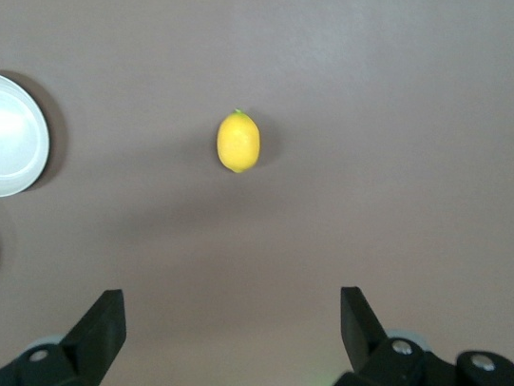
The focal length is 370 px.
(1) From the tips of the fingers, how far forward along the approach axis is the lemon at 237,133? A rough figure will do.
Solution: 36 cm.
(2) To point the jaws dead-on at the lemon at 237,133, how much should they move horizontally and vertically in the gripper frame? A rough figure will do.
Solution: 1 cm to the left and 5 cm up.
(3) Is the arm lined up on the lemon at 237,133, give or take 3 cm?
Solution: No.
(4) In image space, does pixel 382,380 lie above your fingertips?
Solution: No.
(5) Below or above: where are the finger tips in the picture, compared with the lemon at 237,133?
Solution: Below.
